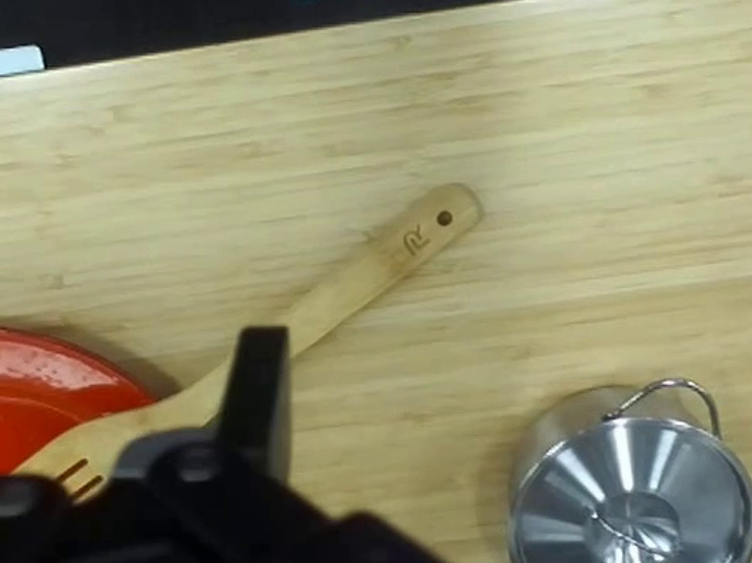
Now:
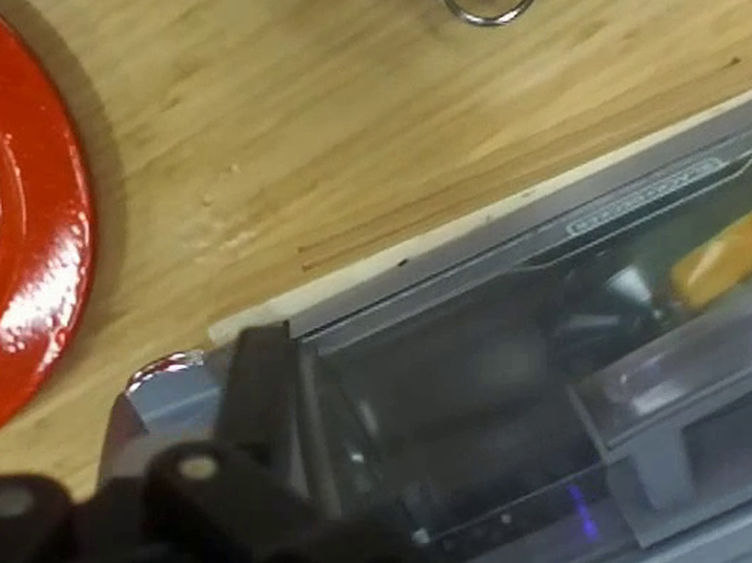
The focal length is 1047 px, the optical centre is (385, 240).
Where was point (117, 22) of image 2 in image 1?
hidden
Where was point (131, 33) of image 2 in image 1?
hidden
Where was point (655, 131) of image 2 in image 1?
out of view
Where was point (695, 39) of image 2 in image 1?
out of view
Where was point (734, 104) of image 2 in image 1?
out of view
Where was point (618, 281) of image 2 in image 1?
out of view
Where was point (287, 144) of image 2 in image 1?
out of view
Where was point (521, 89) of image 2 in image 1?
out of view
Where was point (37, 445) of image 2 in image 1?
out of view
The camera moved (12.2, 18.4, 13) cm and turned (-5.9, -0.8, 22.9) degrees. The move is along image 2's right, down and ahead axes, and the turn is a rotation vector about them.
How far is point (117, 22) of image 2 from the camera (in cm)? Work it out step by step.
In image 1: hidden, so can't triangulate
Depth by eye ~ 44.5 cm
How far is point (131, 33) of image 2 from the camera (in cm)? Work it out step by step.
In image 1: hidden, so can't triangulate
Depth by eye ~ 44.7 cm
